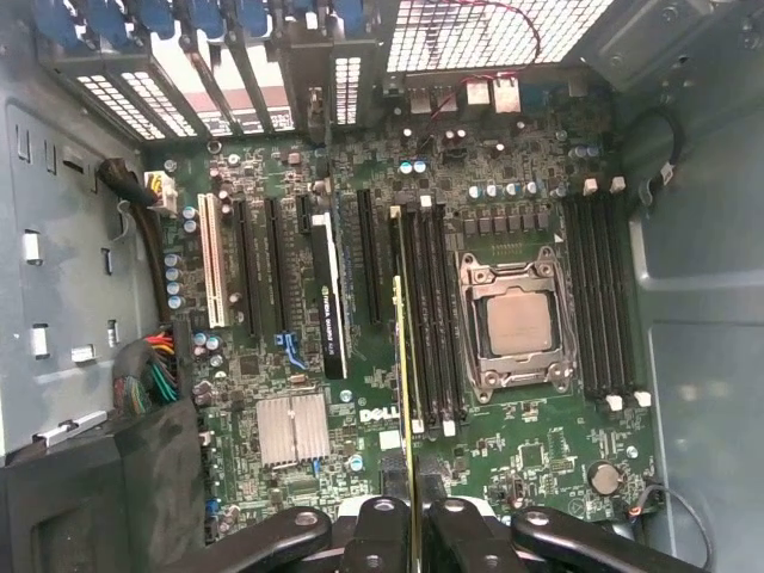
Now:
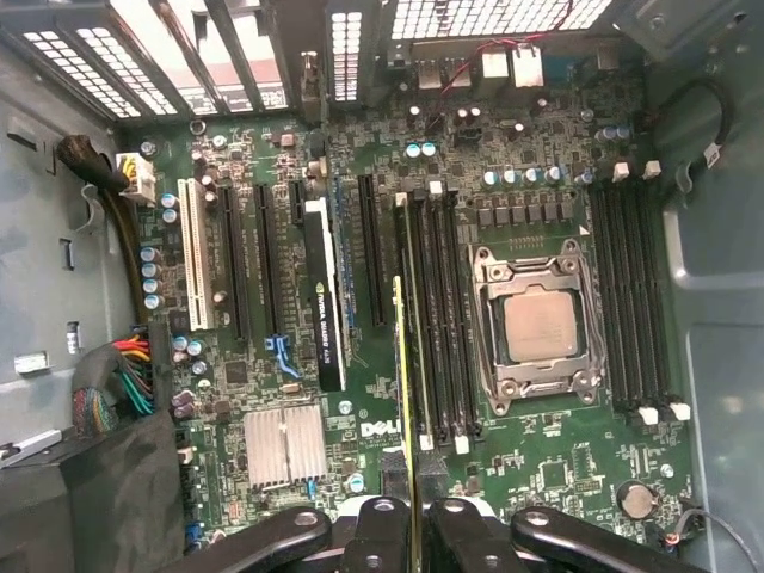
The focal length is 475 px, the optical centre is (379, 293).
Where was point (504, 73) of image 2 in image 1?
[486, 100]
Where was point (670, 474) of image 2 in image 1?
[634, 455]
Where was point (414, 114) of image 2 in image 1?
[407, 135]
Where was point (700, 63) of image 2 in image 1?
[655, 94]
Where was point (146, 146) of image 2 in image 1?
[168, 163]
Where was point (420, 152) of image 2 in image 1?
[412, 169]
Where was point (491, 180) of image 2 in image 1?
[475, 194]
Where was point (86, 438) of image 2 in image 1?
[126, 419]
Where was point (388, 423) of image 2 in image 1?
[384, 410]
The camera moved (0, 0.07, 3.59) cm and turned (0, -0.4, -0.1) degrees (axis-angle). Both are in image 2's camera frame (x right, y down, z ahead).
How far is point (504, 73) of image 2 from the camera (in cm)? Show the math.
In image 1: (486, 100)
Lens distortion: small
Corrected for the turn = (486, 100) rotated by (0, 0.4, 0.1) degrees = (490, 100)
Disparity in y = 100 - 73 = 27 px
Pixels from centre = 100 - 293 = -193 px
Depth = (focal length × move down - pixels from centre × move ahead) / disparity = (475 × 0.07 - (-193) × 3.59) / 27 = (33.25 - (-692.87)) / 27 = 726.12 / 27 = 26.9 cm
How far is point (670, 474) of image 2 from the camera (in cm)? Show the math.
In image 1: (634, 455)
Lens distortion: small
Corrected for the turn = (634, 455) rotated by (0, 0.4, 0.1) degrees = (638, 456)
Disparity in x = 638 - 670 = -32 px
Pixels from centre = 638 - 379 = 259 px
Depth = (focal length × move right - pixels from centre × move ahead) / disparity = (475 × 0 - 259 × 3.59) / (-32) = (0 - 929.81) / (-32) = -929.81 / (-32) = 29.1 cm
